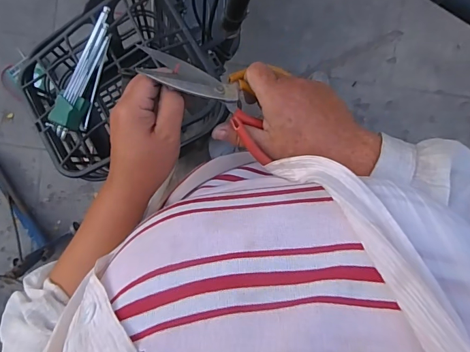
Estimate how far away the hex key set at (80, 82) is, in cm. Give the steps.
Edge pixels: (111, 10), (56, 133)
Real size ≈ 20.3 cm
Size in the image = sqrt((111 - 56)^2 + (133 - 10)^2) = 135 px
Focal length ≈ 380 px
Distance = focal length * real size / size in the image = 380 * 20.3 / 135 = 57.1 cm
